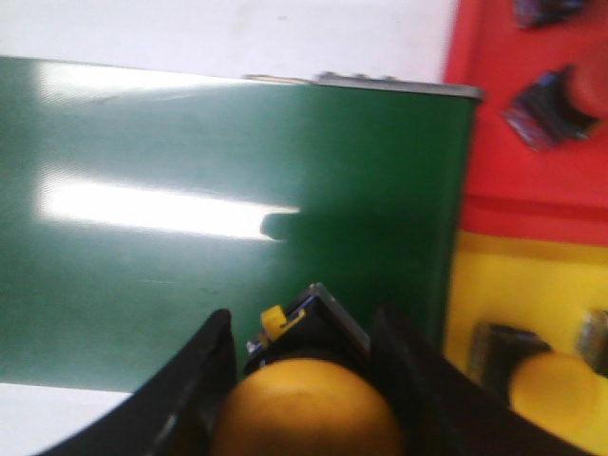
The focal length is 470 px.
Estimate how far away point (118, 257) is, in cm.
21.6
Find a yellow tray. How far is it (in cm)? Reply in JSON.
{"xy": [504, 285], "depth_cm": 27.9}
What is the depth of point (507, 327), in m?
0.270
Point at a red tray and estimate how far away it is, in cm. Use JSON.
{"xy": [496, 163], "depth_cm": 28.0}
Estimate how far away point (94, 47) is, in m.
0.288
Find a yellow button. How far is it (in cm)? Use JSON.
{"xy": [306, 408], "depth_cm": 8.3}
